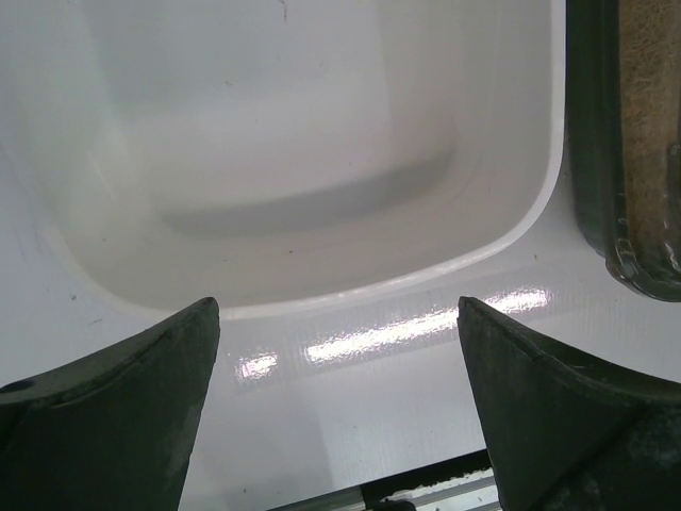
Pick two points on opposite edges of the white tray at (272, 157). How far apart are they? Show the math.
Real span: about 33.0 cm
Edge pixels: (10, 158), (559, 158)
Span in the image = 559 - 10 = 549 px
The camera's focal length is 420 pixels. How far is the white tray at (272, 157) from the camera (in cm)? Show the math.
Distance from the camera = focal length * real span / span in the image = 420 * 33.0 / 549 = 25.2 cm
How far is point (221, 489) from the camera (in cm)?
33.1
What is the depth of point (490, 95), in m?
0.286
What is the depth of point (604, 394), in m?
0.066
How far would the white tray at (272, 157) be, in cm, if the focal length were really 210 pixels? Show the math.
Distance from the camera = focal length * real span / span in the image = 210 * 33.0 / 549 = 12.6 cm
